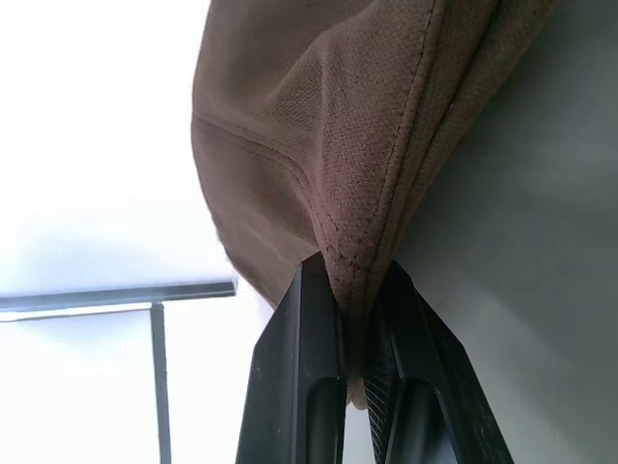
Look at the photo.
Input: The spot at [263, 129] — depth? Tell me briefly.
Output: Depth: 4.8 inches.
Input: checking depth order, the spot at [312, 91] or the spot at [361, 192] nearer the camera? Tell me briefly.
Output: The spot at [361, 192] is closer.
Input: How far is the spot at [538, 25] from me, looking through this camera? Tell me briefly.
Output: Roughly 2.4 inches.
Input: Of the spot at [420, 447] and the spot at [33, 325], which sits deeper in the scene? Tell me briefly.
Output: The spot at [33, 325] is further away.
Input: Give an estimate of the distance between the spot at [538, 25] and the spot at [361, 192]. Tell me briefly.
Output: roughly 1.6 inches
